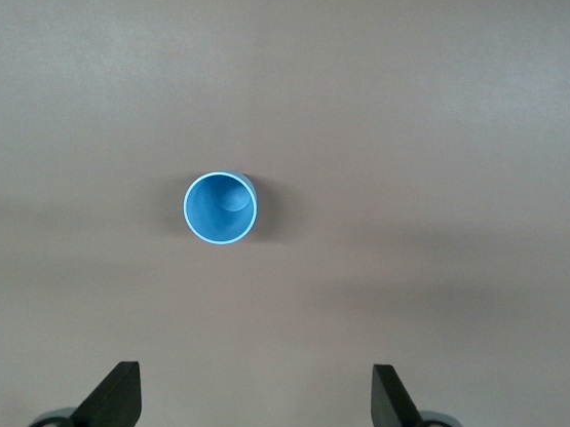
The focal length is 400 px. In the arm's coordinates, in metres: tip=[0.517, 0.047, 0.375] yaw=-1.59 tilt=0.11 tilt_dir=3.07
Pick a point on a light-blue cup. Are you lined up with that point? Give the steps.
Light-blue cup: at (220, 208)
Going straight down, the gripper lands at: (276, 210)
Offset right in the image ≈ -0.073 m
Offset up in the image ≈ 0.005 m
Image right, in the arm's axes = (cos(yaw), sin(yaw)) = (cos(-1.59), sin(-1.59)) = (-0.019, -1.000)
Image up, in the arm's axes = (-sin(yaw), cos(yaw)) = (1.000, -0.019)
Move = offset right × image right + offset up × image up = -0.073 × (-0.019, -1.000) + 0.005 × (1.000, -0.019) = (0.006, 0.073) m
Target = tip + move = (0.517, 0.047) + (0.006, 0.073) = (0.523, 0.120) m
Length of the move = √(0.006² + 0.073²) = 0.073 m
Lined up (within 0.02 m)? 0.073 ≥ 0.02, so no
